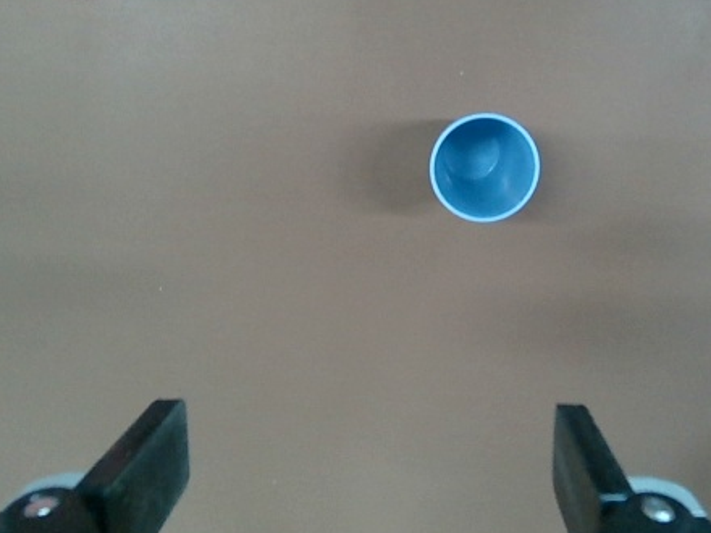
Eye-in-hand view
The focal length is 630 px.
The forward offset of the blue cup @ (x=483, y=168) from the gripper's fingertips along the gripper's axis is 15.4 in.
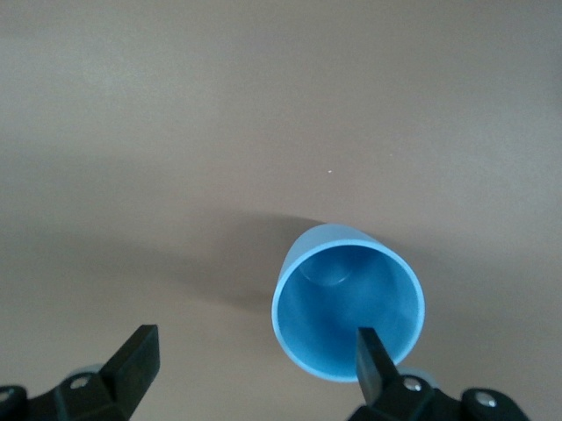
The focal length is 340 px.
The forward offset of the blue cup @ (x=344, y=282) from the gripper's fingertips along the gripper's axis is 4.3 in.
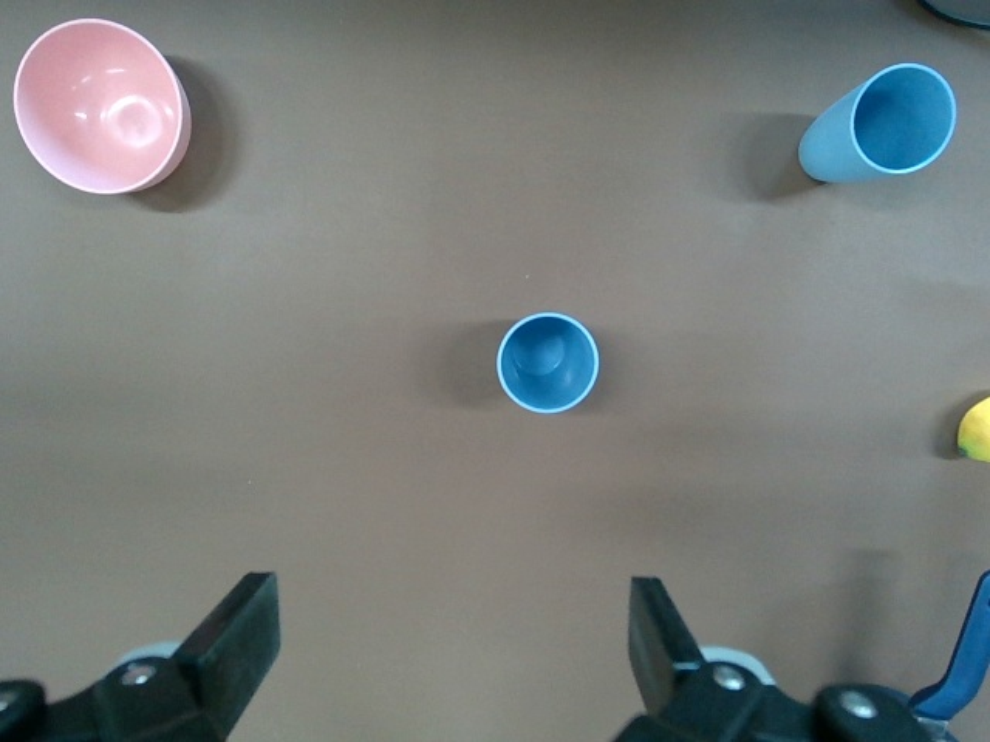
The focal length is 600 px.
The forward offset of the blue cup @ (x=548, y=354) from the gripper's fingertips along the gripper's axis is 15.9 in.
